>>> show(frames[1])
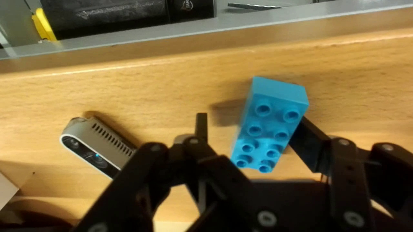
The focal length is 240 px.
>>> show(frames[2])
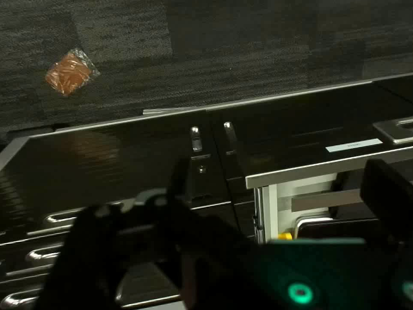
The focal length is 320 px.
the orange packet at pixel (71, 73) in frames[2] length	18.6 centimeters
